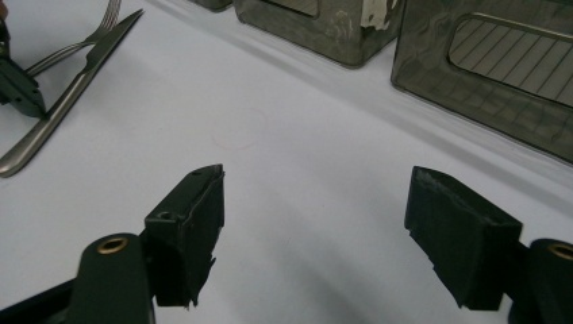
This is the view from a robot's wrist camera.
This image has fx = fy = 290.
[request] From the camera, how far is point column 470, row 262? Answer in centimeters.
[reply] Close to 6.9 centimeters.
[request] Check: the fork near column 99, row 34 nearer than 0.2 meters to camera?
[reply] no
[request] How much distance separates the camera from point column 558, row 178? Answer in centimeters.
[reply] Close to 14.9 centimeters.
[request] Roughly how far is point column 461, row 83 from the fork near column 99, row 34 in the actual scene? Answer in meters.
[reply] Approximately 0.346 meters.
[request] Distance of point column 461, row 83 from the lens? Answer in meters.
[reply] The depth is 0.167 meters.
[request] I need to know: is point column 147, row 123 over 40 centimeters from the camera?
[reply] no
